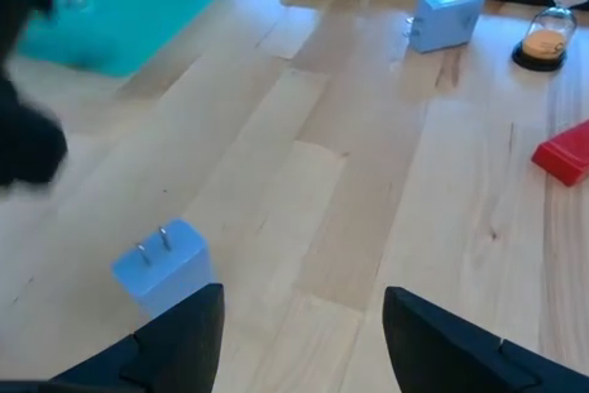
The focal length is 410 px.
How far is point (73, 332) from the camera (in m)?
0.244
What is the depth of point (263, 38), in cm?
44.5
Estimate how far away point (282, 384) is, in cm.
21.9
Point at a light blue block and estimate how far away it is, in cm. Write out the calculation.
Pixel: (163, 263)
Edges: (129, 295), (205, 242)
Size in pixels = √((205 - 129)² + (295 - 242)²) = 93 px
True size ≈ 4.5 cm
Depth = focal length × true size / size in pixels = 410 × 4.5 / 93 = 19.8 cm
